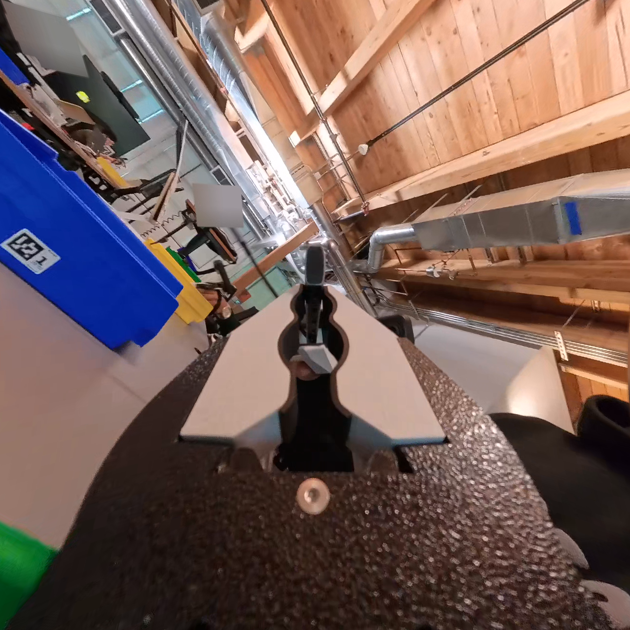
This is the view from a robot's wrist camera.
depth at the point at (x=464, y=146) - 2.51 m
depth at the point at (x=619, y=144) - 1.76 m
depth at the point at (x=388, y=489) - 0.05 m
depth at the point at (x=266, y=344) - 0.09 m
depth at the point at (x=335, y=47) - 2.83 m
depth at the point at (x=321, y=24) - 2.78 m
